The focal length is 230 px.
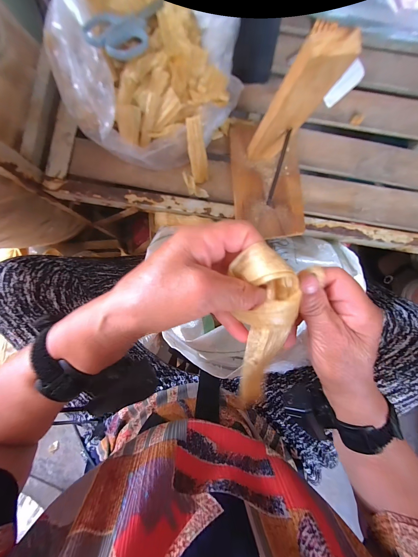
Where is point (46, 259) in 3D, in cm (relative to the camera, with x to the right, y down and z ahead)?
(-25.5, -3.0, 35.5)

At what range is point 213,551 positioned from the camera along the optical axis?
0.480 ft

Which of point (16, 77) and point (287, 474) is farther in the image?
point (16, 77)

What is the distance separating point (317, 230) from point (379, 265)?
450 millimetres

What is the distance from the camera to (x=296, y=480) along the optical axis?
0.750 feet

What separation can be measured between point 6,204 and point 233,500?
1.560 feet

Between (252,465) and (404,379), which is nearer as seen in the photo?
(252,465)

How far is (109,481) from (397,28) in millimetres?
681

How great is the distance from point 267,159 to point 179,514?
41.1cm

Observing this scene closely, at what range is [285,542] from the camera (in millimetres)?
170

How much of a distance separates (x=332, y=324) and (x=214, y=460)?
182 mm

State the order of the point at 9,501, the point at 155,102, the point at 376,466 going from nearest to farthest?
the point at 9,501 → the point at 376,466 → the point at 155,102

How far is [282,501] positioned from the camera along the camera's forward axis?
0.20 metres

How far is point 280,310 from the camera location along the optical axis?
160mm

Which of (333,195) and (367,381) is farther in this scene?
(333,195)

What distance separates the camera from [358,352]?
171 millimetres

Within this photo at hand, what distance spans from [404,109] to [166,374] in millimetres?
585

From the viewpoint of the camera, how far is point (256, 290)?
16.5 centimetres

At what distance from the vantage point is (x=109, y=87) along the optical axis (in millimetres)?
271

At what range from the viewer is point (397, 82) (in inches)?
14.61

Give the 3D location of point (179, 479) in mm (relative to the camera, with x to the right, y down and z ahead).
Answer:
(-26, 173, 195)

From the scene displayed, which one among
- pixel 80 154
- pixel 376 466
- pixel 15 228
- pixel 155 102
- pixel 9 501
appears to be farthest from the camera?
pixel 15 228

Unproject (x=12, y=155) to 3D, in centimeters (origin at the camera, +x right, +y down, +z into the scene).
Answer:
(-24.9, -15.6, 28.7)
